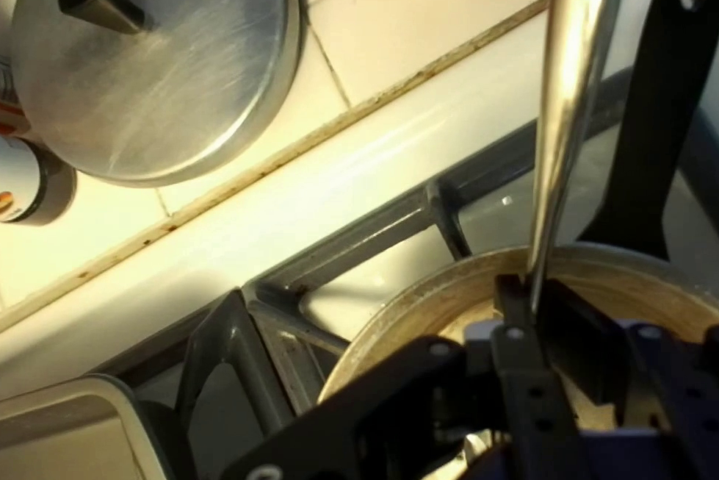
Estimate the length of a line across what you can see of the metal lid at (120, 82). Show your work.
True size: about 15.1 cm
Endpoints: (12, 82), (292, 82)
Size in pixels = 292 - 12 = 280 px
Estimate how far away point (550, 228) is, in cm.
13.5
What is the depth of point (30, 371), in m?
0.31
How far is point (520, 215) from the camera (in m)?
0.26
